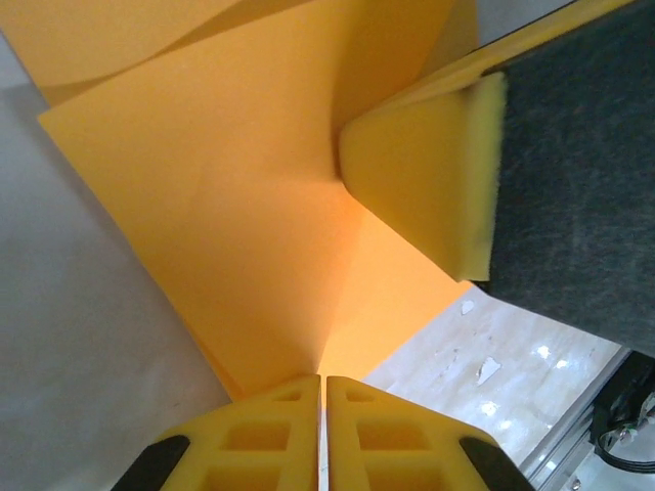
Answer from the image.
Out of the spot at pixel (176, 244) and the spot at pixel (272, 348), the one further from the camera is the spot at pixel (272, 348).
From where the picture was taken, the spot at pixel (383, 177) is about 7.8 cm away.
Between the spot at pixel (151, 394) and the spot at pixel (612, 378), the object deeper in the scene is the spot at pixel (612, 378).
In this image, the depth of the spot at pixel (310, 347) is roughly 10.3 cm.
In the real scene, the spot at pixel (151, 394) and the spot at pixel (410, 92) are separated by 8.1 cm, point to point.
